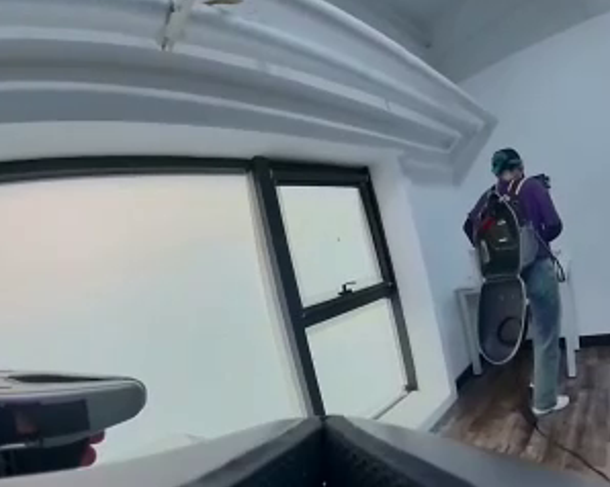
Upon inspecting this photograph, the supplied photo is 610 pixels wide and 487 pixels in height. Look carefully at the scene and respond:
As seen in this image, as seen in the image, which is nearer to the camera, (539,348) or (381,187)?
(539,348)

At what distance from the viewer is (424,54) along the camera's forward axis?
2.600 meters

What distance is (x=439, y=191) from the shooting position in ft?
7.832

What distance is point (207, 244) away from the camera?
4.778 feet

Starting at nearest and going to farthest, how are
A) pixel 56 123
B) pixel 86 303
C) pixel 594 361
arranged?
1. pixel 56 123
2. pixel 86 303
3. pixel 594 361

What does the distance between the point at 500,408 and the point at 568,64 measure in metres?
2.578

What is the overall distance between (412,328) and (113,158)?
202.9cm

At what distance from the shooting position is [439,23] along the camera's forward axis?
2.546m

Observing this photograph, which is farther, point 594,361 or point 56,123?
point 594,361

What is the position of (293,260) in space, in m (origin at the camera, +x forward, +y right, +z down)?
(1.706, -0.063, 0.096)

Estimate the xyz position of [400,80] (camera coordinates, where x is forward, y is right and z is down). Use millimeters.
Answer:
(1592, 526, -927)

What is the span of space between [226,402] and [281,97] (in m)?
1.522

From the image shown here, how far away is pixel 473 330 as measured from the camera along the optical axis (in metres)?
2.155

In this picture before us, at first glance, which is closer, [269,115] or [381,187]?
[269,115]

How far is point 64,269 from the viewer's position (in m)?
1.061

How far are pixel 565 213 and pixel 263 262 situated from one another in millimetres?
2275

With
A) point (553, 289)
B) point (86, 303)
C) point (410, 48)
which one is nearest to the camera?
point (86, 303)

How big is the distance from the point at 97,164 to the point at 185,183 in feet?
1.353

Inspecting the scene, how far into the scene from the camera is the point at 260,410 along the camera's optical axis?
4.589 feet

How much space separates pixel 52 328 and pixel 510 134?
10.486 feet

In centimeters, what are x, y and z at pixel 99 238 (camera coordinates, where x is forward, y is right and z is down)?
(116.8, -86.2, -3.1)

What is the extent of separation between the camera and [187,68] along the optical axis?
1.169 metres

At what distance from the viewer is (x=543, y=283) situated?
1.384m
